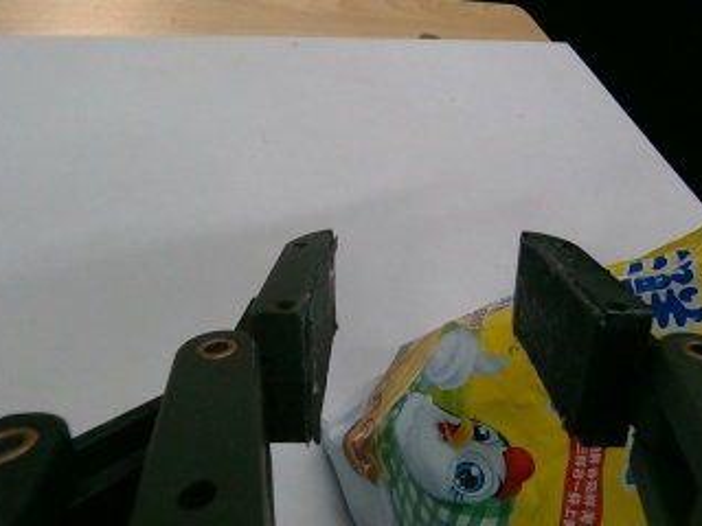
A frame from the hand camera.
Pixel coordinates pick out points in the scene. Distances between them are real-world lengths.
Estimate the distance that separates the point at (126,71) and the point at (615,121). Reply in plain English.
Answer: About 50.7 cm, straight-line.
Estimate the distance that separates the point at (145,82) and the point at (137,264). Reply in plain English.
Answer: About 12.1 cm, straight-line.
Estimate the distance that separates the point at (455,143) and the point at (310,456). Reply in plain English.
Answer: About 27.0 cm, straight-line.
